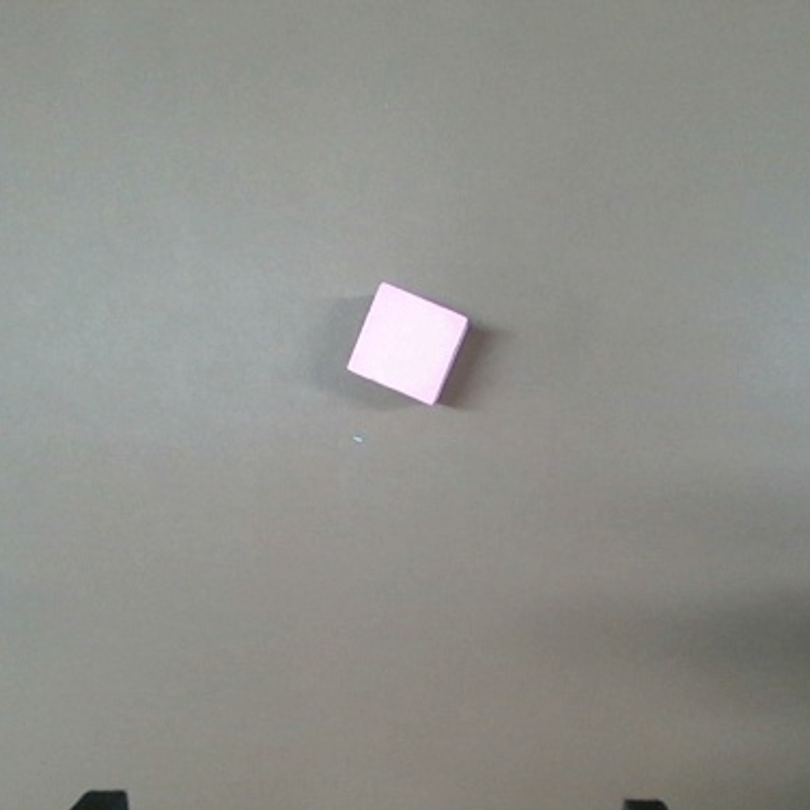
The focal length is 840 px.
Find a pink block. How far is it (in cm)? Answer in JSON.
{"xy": [410, 334], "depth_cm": 52.8}
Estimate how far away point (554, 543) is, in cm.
60.8
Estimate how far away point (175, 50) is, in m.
0.572
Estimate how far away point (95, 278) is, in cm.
59.8
